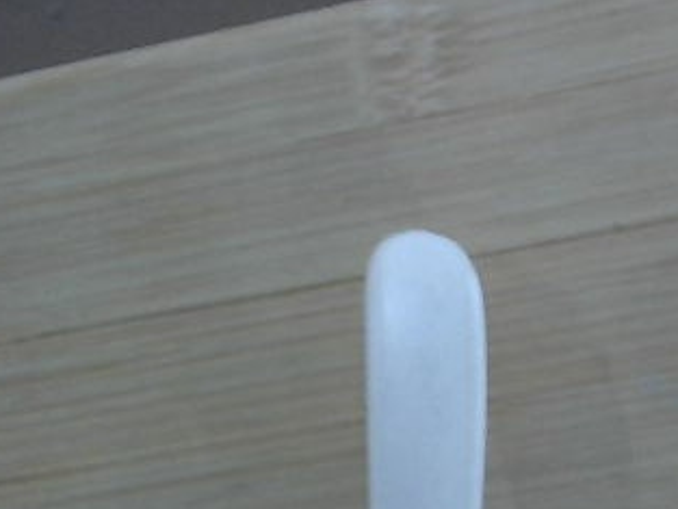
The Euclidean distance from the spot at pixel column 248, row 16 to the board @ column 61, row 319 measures 5.9 cm.
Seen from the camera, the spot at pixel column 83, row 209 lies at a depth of 16.0 cm.
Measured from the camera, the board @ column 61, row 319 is 16.3 cm away.
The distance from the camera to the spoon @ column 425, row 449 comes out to 14.7 cm.
